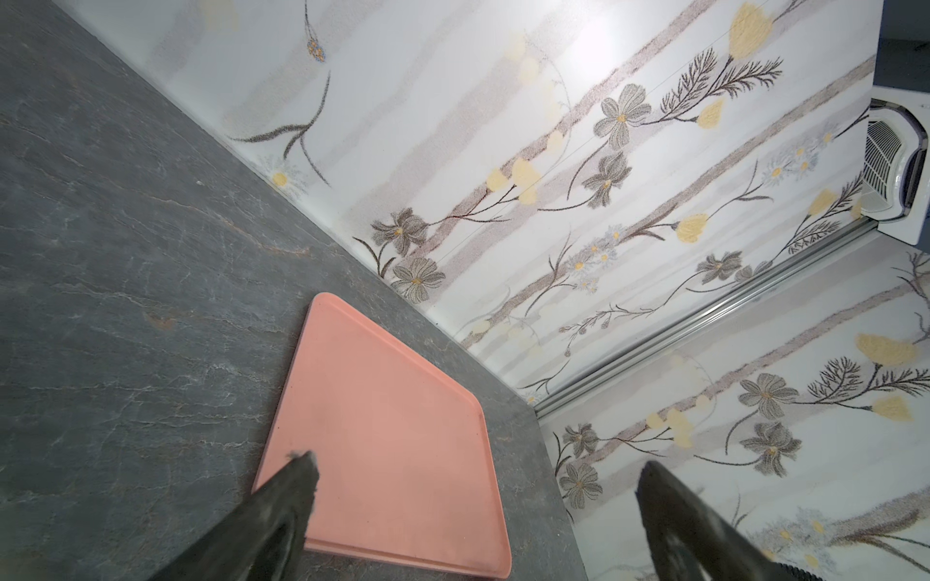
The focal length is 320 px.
sideways move needed to align with the pink tray seen at x=389, y=422 in centimeters?
Answer:
left: 10.7
how much further does the gripper need to advance to be level with the pink tray seen at x=389, y=422
Give it in centimeters. Leave out the unit.
Answer:
23.8
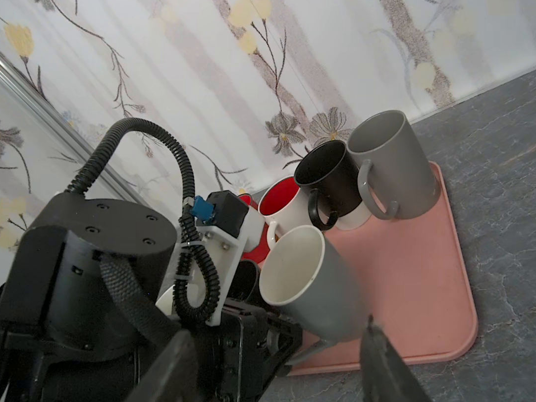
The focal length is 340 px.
sideways move needed to align with the white mug seen at x=333, y=313 in centimeters?
Answer:
right: 5.8
how much further does the gripper need to advance to be level with the white mug seen at x=333, y=313
Give it in centimeters. Leave out the unit.
Answer:
16.2
